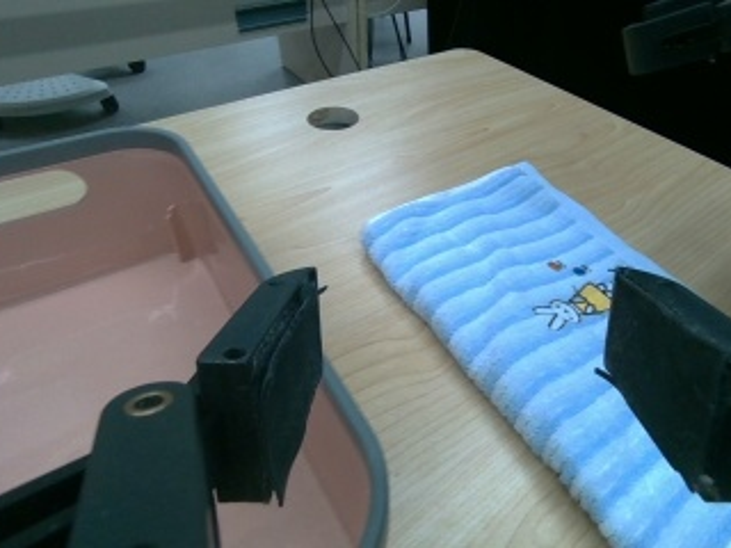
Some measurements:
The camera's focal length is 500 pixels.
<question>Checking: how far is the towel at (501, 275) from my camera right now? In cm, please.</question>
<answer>about 28.9 centimetres</answer>
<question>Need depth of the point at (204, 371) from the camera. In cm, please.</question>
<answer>about 7.0 centimetres</answer>
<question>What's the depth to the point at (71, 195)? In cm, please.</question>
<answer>about 30.1 centimetres</answer>
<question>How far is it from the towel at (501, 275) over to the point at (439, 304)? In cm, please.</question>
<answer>about 4.4 centimetres</answer>
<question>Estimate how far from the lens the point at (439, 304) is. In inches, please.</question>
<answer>about 10.9 inches</answer>
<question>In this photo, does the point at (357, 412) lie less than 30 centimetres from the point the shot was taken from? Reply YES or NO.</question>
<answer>YES</answer>
